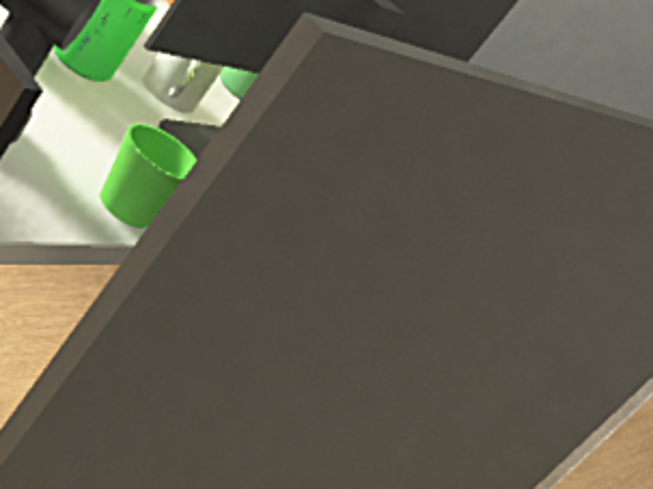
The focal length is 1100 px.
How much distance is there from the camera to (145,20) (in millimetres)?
1301

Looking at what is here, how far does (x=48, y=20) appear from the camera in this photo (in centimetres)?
100.0

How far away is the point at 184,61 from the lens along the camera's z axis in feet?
4.557

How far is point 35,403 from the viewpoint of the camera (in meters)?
0.801

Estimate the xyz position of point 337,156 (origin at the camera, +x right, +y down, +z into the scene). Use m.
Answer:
(0.007, -0.063, 0.795)

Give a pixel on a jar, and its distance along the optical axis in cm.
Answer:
(113,22), 128.0 cm

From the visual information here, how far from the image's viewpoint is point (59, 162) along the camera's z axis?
1119mm

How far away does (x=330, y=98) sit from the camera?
2.395 ft

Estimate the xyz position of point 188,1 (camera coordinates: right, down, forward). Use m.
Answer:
(-0.136, -0.241, 1.076)

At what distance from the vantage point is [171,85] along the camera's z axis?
140.3 centimetres

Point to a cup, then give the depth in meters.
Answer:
[143,182], 1.078 meters

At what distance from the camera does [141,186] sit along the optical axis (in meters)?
1.081
